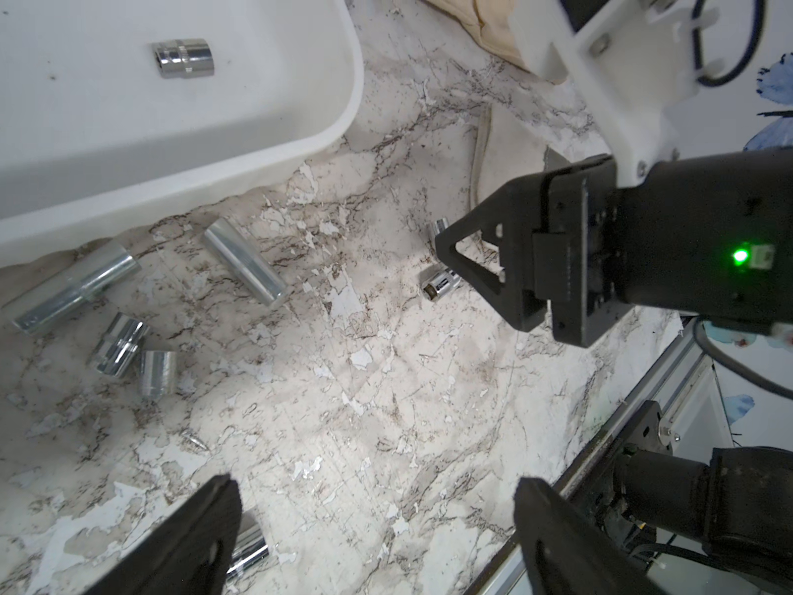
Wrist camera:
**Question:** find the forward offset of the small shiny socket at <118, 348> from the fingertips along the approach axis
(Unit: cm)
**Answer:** 6.0 cm.

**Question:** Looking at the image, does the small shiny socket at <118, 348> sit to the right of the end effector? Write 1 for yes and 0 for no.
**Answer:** 0

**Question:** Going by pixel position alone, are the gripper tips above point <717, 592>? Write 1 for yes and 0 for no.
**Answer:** 1.

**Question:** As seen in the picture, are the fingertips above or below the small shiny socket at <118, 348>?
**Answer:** Below.

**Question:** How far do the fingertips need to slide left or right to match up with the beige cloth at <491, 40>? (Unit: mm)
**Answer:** 110 mm right.

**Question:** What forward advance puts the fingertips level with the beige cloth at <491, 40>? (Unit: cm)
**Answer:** 32.2 cm.

